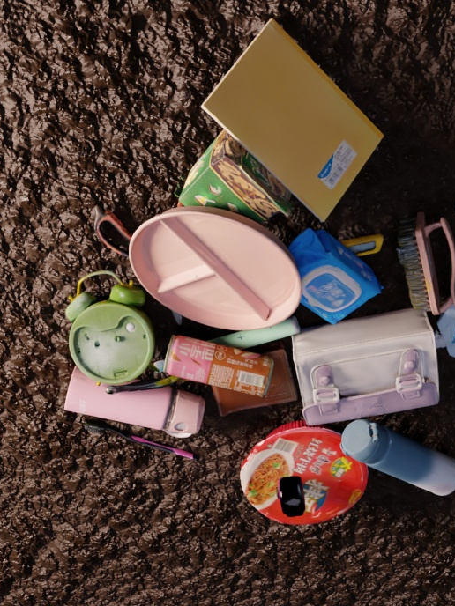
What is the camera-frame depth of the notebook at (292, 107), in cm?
97.6
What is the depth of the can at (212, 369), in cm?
112.7
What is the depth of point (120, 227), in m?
1.091
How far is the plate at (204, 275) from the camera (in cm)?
104.1
